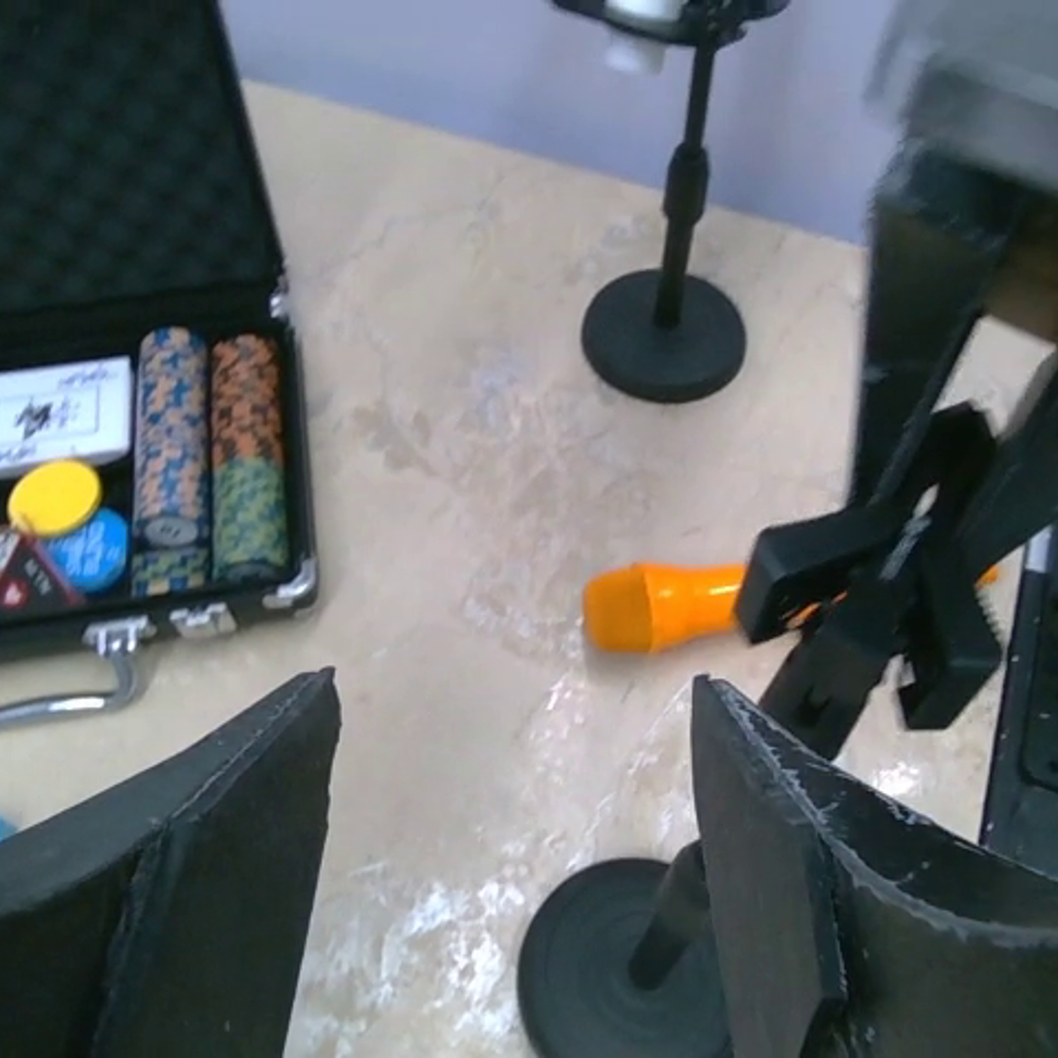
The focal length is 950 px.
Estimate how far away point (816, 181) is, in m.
0.699
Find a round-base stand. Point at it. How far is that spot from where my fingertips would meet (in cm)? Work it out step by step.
Where the fingertips would meet: at (512, 693), depth ≈ 14.8 cm
Round-base stand: at (668, 364), depth ≈ 61.6 cm
Ahead = object depth − fingertip depth = 61.6 − 14.8 = 46.8 cm
Right of the fingertips ≈ 7.6 cm
Down from the fingertips ≈ -13.6 cm
Straight-line distance = √(ahead² + right² + down²) = √(46.8² + 7.6² + (-13.6)²) = 49.3 cm
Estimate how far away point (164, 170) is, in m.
0.538
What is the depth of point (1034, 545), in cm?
56.4
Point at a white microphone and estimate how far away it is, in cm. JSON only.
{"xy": [635, 56], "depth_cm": 39.7}
